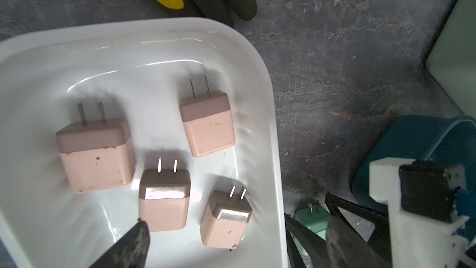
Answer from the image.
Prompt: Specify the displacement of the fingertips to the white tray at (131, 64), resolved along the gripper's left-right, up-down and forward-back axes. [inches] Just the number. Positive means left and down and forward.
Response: +3.2, -2.4, +3.8

